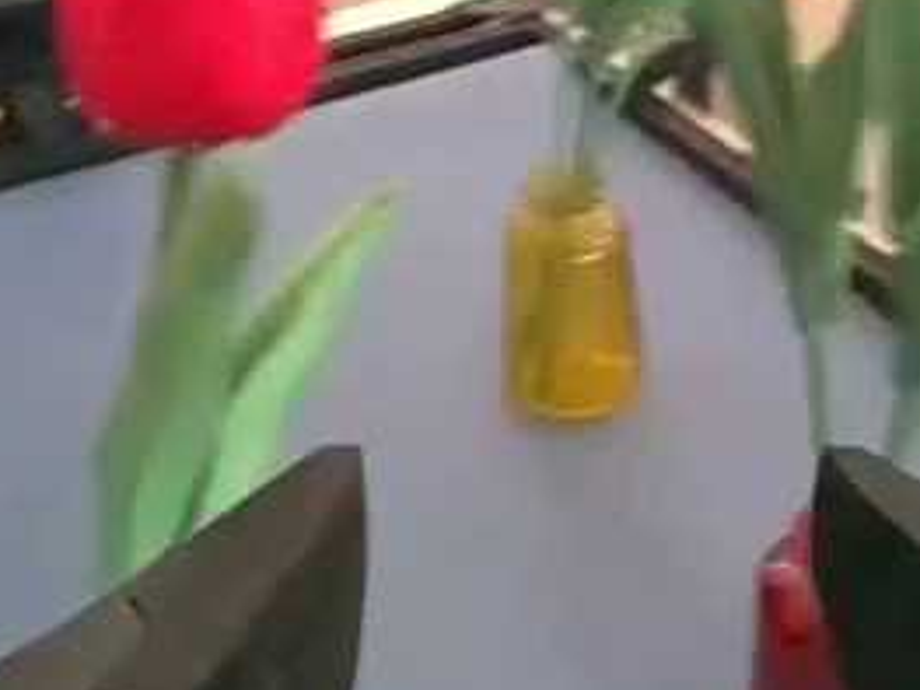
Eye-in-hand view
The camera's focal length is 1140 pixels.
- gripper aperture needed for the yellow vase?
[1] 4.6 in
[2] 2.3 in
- [2] 2.3 in
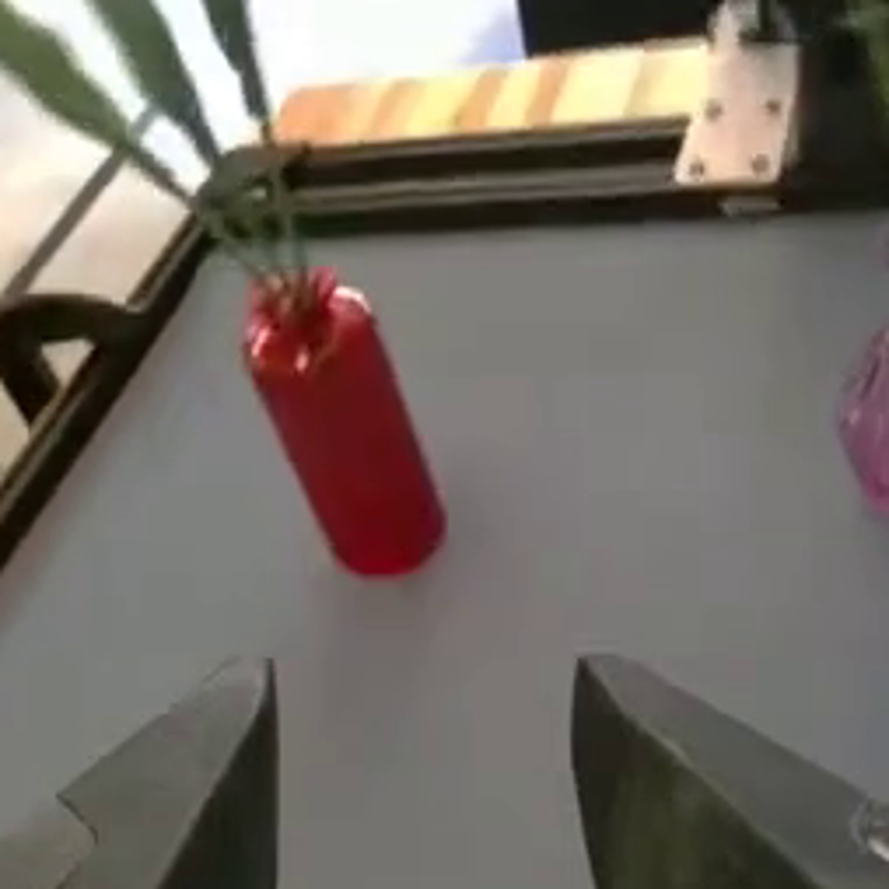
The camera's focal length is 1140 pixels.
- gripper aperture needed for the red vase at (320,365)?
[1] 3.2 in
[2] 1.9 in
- [2] 1.9 in
